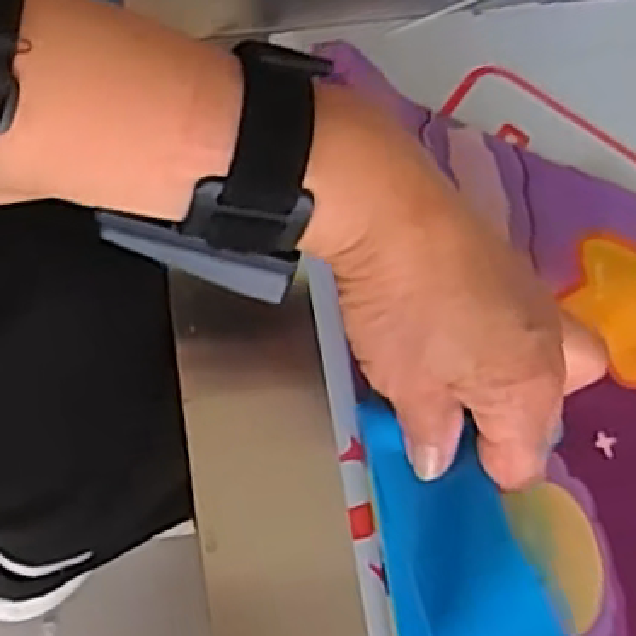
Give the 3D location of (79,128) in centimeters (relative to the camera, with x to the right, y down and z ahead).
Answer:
(-6.3, -5.0, 25.8)

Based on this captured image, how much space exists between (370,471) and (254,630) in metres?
0.403

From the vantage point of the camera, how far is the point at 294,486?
740 millimetres

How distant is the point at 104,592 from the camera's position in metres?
0.792

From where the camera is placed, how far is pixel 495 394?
1.085ft

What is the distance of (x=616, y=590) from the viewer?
385 millimetres

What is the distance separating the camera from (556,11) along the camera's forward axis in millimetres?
454

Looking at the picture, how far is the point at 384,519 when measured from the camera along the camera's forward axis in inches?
14.92

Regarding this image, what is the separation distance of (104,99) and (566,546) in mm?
237

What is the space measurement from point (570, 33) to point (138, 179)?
24.9 cm

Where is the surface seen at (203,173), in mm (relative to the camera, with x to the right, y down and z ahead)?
(-32, -41, 279)

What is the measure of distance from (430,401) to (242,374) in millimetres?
164

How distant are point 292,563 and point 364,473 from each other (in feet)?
1.234

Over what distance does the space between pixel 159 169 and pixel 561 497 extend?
0.670 feet

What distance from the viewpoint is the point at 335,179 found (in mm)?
292

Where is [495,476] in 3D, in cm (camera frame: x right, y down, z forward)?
(5.9, 5.3, 35.6)

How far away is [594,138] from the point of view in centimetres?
43.9

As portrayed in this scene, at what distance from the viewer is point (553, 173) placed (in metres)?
0.433
